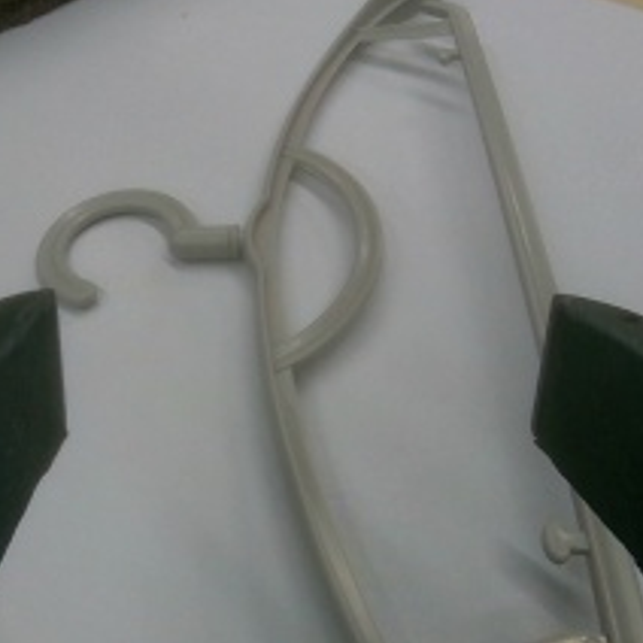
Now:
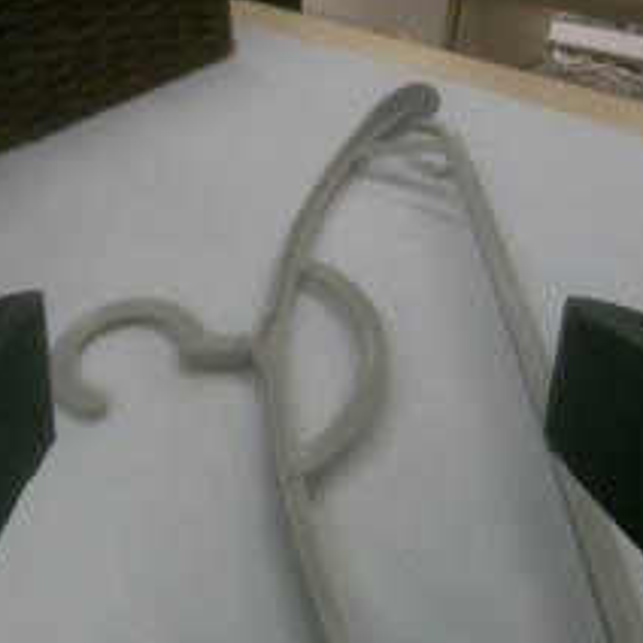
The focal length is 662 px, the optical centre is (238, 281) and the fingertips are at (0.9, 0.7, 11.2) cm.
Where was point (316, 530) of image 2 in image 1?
[302, 418]
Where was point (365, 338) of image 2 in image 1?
[359, 231]
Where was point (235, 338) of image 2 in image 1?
[226, 229]
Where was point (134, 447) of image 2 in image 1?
[126, 340]
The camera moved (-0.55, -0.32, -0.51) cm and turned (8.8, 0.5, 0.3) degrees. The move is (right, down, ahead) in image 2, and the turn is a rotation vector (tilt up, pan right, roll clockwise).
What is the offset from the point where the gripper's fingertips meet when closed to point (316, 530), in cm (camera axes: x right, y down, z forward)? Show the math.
Same point in image 1: (302, 418)
Lens distortion: small
Corrected for the turn = (302, 418) rotated by (-8.8, -0.5, -0.3) degrees = (300, 528)
Disparity in x = 300 − 316 = -16 px
Pixels from centre = 300 − 238 = 62 px
Depth = (focal length × move right − pixels from centre × move ahead) ÷ disparity = (662 × (-0.55) − 62 × (-0.51)) ÷ (-16) = (-364.1 − (-31.62)) ÷ (-16) = -332.48 ÷ (-16) = 20.8 cm
Right of the camera = (x − centre x) × depth ÷ focal length = (316 − 238) × 20.8 ÷ 662 = 2.5 cm
Down from the camera = (y − centre y) × depth ÷ focal length = (530 − 281) × 20.8 ÷ 662 = 7.8 cm
From the fingertips = (right, down, depth) − fingertips = (2.5, 7.8, 20.8) − (0.9, 0.7, 11.2) = (1.6, 7.1, 9.6) cm
If I closed now, would that point be between the fingertips? no
